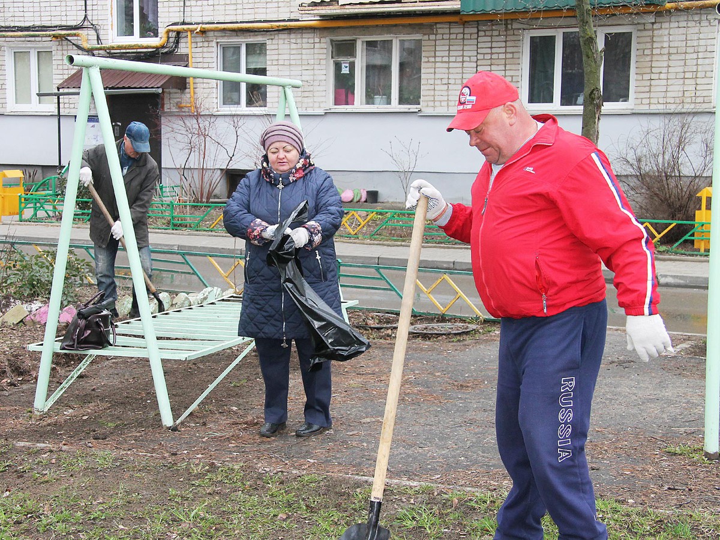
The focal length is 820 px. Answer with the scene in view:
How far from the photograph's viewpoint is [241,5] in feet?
59.1

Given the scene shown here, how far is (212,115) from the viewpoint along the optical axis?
60.7 ft

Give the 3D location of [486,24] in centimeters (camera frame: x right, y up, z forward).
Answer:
(251, 487, 1625)

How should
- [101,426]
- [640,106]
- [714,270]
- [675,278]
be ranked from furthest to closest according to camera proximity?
[640,106] → [675,278] → [101,426] → [714,270]

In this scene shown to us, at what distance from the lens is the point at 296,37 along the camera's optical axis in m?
17.7

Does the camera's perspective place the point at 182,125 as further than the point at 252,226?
Yes

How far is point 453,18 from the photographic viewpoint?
52.9 ft

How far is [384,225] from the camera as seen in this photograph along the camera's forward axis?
49.4ft

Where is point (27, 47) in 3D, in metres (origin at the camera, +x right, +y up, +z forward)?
(-8.35, 5.58, 20.52)

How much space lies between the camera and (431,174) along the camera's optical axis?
17.0 meters

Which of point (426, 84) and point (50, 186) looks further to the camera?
point (50, 186)

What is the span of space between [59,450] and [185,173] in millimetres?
15234

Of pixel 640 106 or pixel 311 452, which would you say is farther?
pixel 640 106

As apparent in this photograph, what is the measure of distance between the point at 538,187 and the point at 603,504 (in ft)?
4.90

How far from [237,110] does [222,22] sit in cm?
195

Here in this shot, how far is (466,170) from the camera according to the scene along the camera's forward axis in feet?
54.7

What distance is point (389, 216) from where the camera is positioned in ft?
49.7

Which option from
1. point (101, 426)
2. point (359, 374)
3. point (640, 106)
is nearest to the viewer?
point (101, 426)

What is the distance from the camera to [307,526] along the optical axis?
11.1 ft

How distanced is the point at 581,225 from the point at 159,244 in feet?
40.9

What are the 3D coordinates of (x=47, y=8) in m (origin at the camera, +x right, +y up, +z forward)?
(-7.61, 6.37, 19.89)

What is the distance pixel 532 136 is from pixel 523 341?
2.39 ft

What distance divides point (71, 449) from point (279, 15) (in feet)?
49.2
